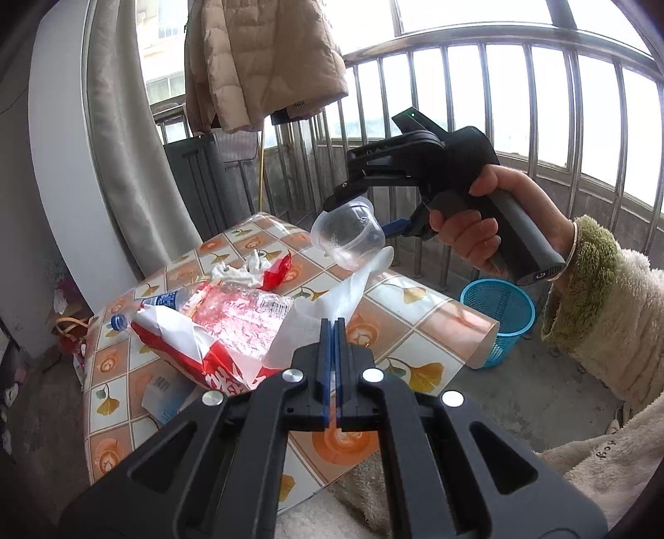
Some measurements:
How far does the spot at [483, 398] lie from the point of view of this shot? 0.623 metres.
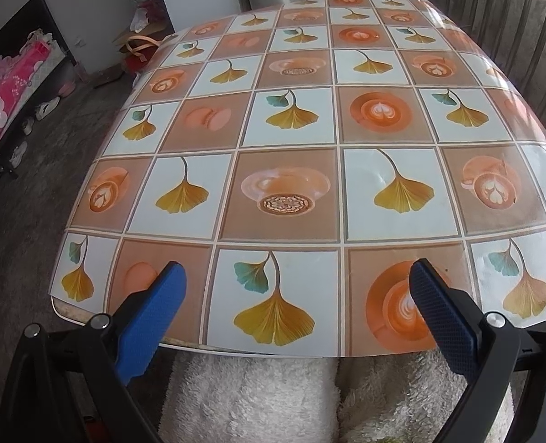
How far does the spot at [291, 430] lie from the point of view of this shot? 0.168 metres.
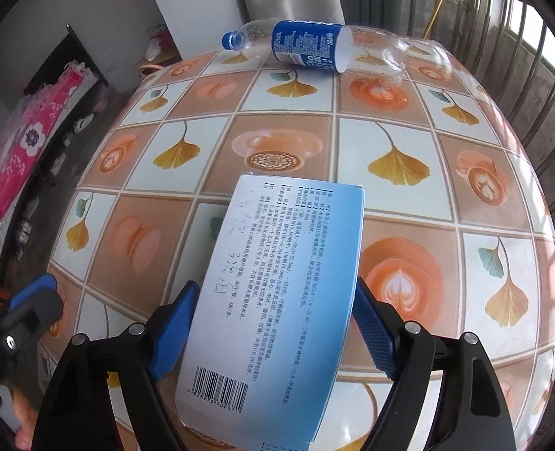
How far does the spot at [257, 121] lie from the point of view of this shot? 0.187 metres.
